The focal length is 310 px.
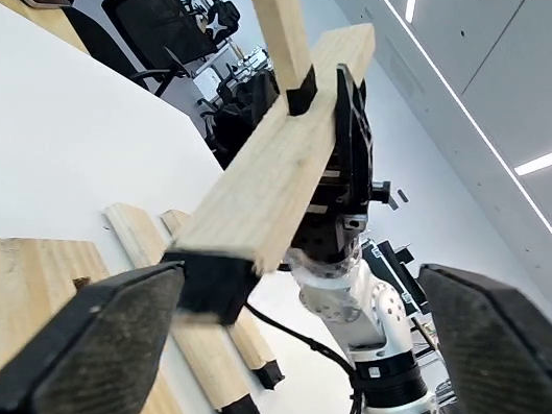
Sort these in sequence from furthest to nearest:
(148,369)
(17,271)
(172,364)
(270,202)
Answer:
(172,364) → (17,271) → (270,202) → (148,369)

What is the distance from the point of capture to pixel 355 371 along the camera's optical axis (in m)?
0.310

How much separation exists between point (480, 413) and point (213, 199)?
11.4 cm

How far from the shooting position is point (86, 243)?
0.254 m

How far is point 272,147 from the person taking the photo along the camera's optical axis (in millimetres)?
157

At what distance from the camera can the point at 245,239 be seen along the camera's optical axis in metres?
0.115

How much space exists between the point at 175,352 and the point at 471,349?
0.281 m

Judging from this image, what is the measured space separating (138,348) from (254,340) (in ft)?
1.057

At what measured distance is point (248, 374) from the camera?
0.356 meters

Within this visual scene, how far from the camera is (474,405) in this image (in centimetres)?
6.2

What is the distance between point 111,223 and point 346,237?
0.787 ft

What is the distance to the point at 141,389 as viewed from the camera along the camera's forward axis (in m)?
0.071

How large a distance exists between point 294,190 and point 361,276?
18.0cm

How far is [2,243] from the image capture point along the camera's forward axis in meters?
0.198

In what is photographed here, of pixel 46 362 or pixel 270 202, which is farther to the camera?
pixel 270 202

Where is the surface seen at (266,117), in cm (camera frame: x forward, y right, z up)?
(18.0, -0.5, 4.8)

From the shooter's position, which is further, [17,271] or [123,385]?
[17,271]

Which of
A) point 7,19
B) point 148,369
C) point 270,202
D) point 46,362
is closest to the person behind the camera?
point 46,362

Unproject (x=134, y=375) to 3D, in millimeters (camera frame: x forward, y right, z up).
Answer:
(68, -31, -37)

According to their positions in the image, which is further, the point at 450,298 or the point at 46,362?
the point at 450,298

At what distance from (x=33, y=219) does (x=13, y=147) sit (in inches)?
2.98

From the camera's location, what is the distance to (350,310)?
0.919 ft

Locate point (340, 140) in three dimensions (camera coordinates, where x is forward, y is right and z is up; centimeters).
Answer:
(18.5, 3.8, 3.8)
